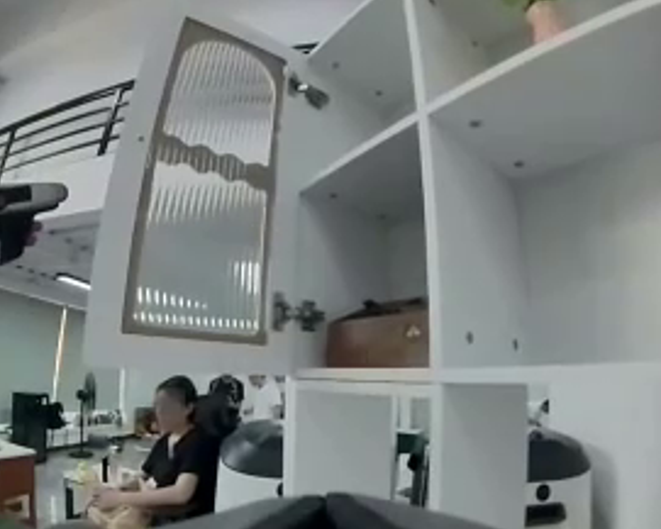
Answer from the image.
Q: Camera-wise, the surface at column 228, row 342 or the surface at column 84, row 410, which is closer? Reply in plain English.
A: Should be the surface at column 228, row 342.
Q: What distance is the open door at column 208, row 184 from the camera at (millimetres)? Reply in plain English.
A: It's 540mm away.
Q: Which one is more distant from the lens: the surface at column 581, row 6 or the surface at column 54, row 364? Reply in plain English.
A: That would be the surface at column 54, row 364.
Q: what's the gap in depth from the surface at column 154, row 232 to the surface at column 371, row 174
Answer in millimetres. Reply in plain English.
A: 95mm.
